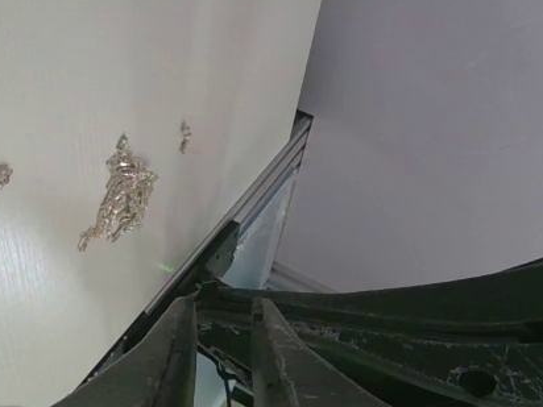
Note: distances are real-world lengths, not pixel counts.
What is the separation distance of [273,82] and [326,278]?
0.434 metres

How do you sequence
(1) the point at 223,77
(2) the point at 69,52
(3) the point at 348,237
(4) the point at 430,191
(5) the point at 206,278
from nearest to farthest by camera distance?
(2) the point at 69,52, (1) the point at 223,77, (5) the point at 206,278, (4) the point at 430,191, (3) the point at 348,237

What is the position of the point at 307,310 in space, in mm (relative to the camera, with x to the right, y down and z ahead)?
(10, 31, 162)

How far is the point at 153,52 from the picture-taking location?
1.088 ft

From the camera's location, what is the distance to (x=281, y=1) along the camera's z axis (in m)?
0.496

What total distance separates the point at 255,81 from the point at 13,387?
0.322 metres

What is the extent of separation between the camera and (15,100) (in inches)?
9.44

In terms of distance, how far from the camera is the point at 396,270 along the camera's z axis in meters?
0.853

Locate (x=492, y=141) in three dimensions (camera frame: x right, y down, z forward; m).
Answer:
(0.254, -0.070, 0.682)

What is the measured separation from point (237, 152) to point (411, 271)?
0.407 meters

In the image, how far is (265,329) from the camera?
0.113 metres

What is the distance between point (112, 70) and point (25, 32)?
2.79 inches

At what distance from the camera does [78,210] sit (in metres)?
0.322

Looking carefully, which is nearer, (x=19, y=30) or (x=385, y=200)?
(x=19, y=30)

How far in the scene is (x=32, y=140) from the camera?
26.1 centimetres

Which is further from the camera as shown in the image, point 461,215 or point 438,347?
point 461,215

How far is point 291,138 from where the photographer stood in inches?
28.48

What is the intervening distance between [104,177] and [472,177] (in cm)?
51.6

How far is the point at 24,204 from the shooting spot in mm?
273

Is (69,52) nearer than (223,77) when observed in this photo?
Yes

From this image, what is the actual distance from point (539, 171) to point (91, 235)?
0.539 meters

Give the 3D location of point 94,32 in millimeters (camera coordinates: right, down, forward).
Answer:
(-86, -83, 274)

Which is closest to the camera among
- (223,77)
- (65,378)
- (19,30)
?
(19,30)
